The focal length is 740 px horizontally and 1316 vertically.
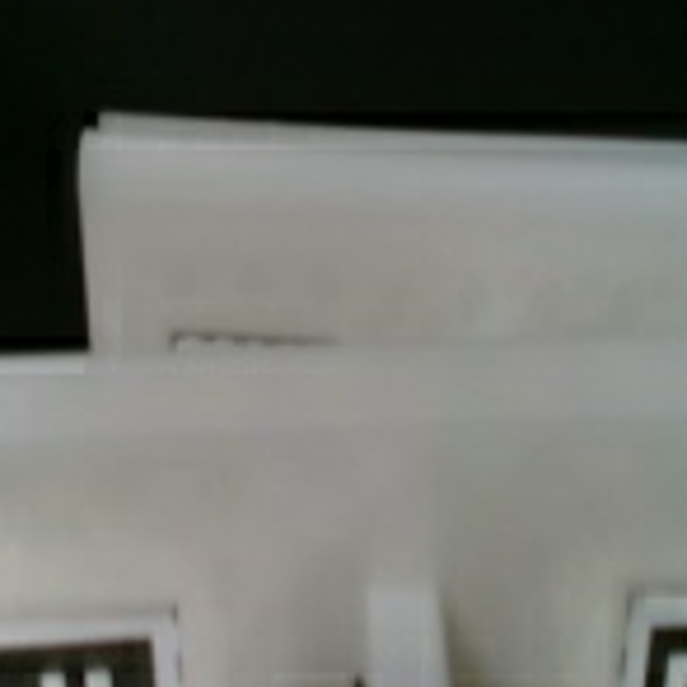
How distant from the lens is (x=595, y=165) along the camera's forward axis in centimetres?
10.7

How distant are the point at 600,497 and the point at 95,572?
0.05 meters

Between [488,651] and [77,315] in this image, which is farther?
[77,315]

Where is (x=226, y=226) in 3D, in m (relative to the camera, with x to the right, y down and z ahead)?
(-0.017, -0.010, 0.110)

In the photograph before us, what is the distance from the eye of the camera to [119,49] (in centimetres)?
11.8

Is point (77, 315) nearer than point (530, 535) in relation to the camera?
No

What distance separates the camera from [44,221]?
0.12m

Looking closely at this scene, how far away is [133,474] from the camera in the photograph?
0.07 m

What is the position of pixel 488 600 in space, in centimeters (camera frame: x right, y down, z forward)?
(1.5, 1.5, 7.5)

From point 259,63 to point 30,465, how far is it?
2.29 inches

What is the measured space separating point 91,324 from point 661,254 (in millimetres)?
85

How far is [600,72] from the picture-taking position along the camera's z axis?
114 millimetres

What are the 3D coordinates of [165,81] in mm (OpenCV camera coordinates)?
(-28, -23, 118)

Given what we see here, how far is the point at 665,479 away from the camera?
0.07m

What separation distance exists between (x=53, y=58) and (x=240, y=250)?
36mm

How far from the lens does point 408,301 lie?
110 millimetres

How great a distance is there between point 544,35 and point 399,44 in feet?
0.07

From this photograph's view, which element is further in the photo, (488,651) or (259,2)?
(259,2)

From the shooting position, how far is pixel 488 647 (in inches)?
2.99

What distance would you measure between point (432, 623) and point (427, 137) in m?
0.05

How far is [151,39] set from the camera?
11.7cm
